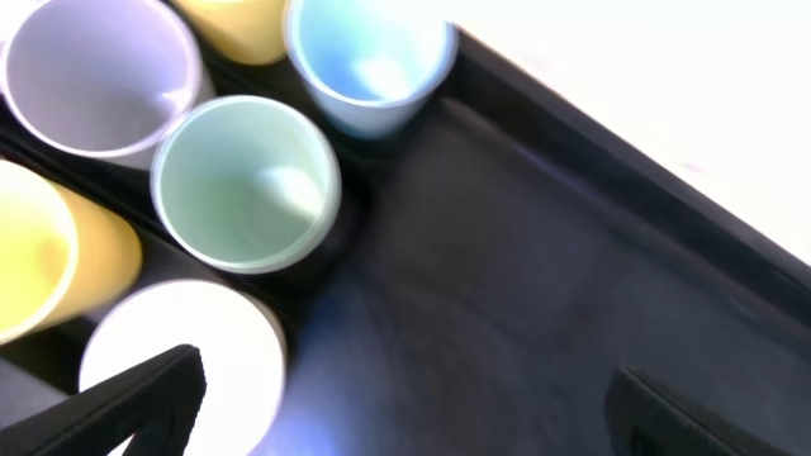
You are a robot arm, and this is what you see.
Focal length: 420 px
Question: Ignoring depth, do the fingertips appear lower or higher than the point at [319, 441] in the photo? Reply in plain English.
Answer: The fingertips are higher in the photo.

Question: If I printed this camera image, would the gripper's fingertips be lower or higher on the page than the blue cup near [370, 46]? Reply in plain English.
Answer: In the camera image, the gripper's fingertips appear lower than the blue cup near [370, 46].

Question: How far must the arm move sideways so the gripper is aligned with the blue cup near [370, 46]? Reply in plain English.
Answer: That's 0.021 meters left.

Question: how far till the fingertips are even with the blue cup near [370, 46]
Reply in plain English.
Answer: Looks like 0.166 meters.

